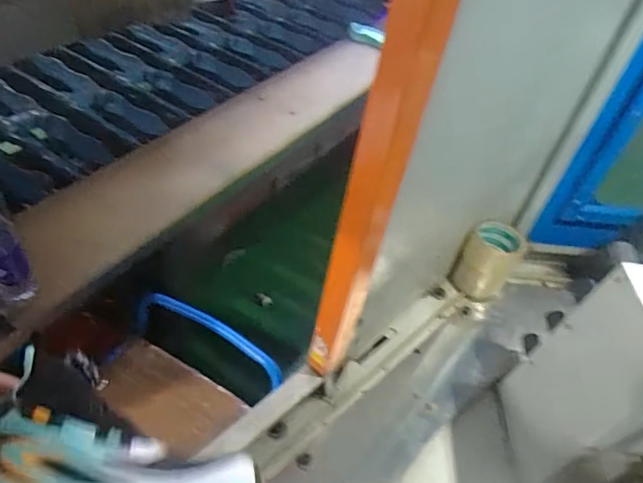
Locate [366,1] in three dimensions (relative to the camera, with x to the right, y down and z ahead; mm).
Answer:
(201, -1093, 2278)

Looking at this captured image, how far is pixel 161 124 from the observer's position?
146.6 cm

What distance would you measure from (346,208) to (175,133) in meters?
0.871

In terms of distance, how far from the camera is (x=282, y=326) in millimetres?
1794

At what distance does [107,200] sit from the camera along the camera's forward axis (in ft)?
3.514

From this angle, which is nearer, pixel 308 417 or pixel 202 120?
pixel 308 417

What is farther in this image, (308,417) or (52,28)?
(52,28)

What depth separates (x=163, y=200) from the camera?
41.88 inches

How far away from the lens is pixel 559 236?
98.3cm

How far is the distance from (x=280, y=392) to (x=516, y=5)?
0.591 meters

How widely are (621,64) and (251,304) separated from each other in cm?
137.4

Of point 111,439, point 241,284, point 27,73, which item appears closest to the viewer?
point 111,439

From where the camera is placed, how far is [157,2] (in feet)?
3.597

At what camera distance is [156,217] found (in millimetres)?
1041

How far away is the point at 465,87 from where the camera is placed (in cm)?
77.5

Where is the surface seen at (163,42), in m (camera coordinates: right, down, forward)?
(-0.543, -0.681, 1.678)

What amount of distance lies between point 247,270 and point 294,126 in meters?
0.714

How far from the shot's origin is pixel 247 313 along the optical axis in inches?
71.40

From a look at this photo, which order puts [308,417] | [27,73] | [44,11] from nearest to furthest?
1. [308,417]
2. [44,11]
3. [27,73]

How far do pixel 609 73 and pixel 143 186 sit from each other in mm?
891

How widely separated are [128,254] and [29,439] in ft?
2.576

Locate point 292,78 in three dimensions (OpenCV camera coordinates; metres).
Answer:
(-0.090, -0.494, 1.511)
